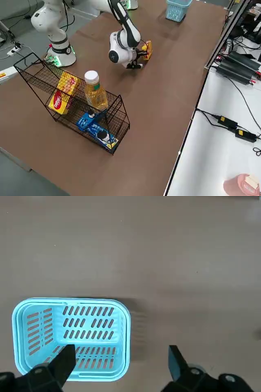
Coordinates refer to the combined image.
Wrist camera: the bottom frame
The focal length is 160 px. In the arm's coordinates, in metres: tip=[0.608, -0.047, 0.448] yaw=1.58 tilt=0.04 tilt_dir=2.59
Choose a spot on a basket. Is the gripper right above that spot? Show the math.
Basket: pixel (127, 338)
Where the gripper would land: (128, 298)
Offset right in the picture ≈ -0.002 m
Offset up in the picture ≈ -0.091 m
Picture right, in the arm's axes = (cos(yaw), sin(yaw)) = (cos(1.58), sin(1.58)) = (-0.009, 1.000)
Picture up, in the arm's axes = (-sin(yaw), cos(yaw)) = (-1.000, -0.009)
Move = offset right × picture right + offset up × picture up = -0.002 × (-0.009, 1.000) + (-0.091) × (-1.000, -0.009) = (0.091, -0.001) m
New position = tip + move = (0.608, -0.047) + (0.091, -0.001) = (0.699, -0.048) m
Distance to move = √(0.091² + (-0.001)²) = 0.091 m
Lined up (within 0.02 m)? 0.091 ≥ 0.02, so no
